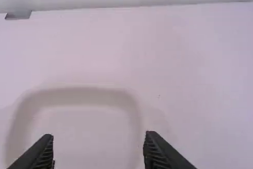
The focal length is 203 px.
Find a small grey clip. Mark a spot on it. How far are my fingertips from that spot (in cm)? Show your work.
Where the fingertips would meet: at (100, 143), depth ~ 9.5 cm
Small grey clip: at (18, 15), depth ~ 52.4 cm
Forward = object depth - fingertip depth = 52.4 - 9.5 = 42.9 cm
Right of the fingertips ~ -21.0 cm
Down from the fingertips ~ -17.5 cm
Distance = sqrt(forward**2 + right**2 + down**2) = sqrt(42.9**2 + (-21.0)**2 + (-17.5)**2) = 50.9 cm
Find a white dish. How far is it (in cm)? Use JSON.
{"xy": [73, 132], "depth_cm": 30.8}
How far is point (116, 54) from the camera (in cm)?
40.7
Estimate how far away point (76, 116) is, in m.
0.324
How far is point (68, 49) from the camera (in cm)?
42.4
